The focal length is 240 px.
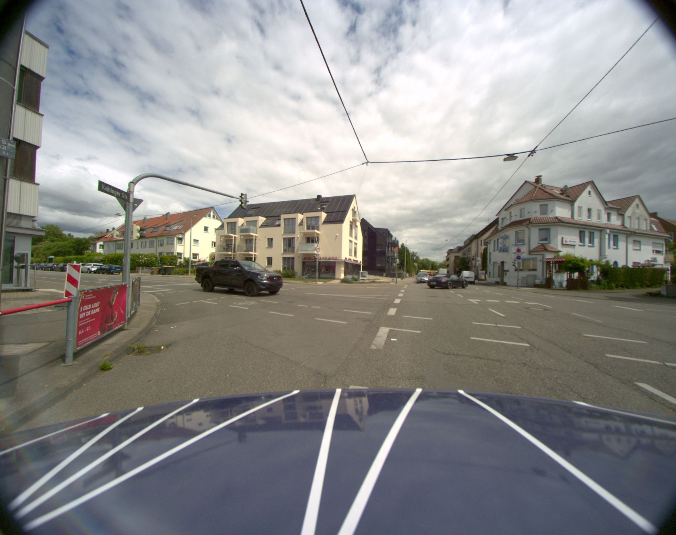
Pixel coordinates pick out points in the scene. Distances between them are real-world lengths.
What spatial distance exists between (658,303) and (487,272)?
33.0 metres

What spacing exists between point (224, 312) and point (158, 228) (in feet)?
185

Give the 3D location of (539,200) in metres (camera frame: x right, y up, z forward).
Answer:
(23.10, 8.05, 27.41)

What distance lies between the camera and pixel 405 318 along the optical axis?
7.65m

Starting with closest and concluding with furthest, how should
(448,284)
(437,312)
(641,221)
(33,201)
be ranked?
(437,312), (33,201), (448,284), (641,221)

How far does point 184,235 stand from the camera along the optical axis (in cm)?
4544

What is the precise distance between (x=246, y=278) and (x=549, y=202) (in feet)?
110

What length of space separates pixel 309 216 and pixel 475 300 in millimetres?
24589

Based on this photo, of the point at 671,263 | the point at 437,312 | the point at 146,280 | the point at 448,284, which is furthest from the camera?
the point at 671,263

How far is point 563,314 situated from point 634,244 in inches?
1517

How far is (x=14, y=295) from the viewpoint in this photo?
29.6 ft

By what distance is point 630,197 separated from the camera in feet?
104

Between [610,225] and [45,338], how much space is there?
47458mm

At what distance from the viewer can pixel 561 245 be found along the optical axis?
26650 millimetres

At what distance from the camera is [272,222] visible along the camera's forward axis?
3563 cm

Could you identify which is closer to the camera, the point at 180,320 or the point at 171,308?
the point at 180,320

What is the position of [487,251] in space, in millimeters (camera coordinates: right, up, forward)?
(29219, 3704, 46971)

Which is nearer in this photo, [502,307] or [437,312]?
[437,312]

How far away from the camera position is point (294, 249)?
33822mm

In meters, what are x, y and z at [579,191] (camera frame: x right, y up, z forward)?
(28.80, 9.44, 28.44)

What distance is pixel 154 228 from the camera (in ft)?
171

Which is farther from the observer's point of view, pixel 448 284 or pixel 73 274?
pixel 448 284

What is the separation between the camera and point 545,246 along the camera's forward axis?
86.7 ft
